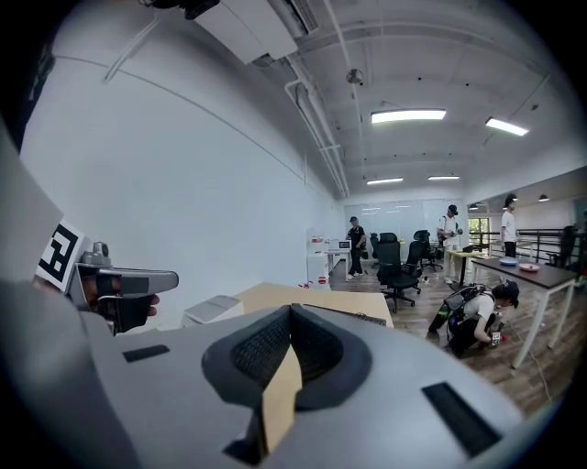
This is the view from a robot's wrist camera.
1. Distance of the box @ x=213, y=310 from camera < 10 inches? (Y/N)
N
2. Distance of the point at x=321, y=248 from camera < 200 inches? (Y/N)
Y
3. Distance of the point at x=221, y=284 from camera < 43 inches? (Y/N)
Y
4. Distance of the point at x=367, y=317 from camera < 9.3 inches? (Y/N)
N
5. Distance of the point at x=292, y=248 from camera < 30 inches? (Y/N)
N
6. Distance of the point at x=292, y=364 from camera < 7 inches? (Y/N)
N
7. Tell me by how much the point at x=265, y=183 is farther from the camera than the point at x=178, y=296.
~29.8 inches
